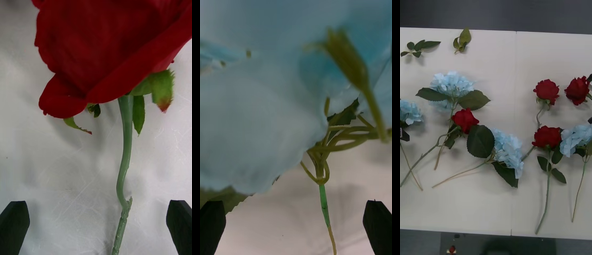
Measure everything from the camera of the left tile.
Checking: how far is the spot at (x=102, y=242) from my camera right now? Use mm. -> Roughly 126 millimetres from the viewpoint.
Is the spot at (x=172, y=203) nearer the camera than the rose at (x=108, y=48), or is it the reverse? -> The rose at (x=108, y=48) is closer to the camera.
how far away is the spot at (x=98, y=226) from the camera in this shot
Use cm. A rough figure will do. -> It's 12 centimetres away.
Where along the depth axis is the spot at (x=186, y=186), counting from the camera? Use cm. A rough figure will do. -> Depth: 12 centimetres.
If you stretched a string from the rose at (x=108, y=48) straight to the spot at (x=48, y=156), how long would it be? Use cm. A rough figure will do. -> About 9 centimetres, straight-line.
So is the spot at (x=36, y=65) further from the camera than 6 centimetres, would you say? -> yes
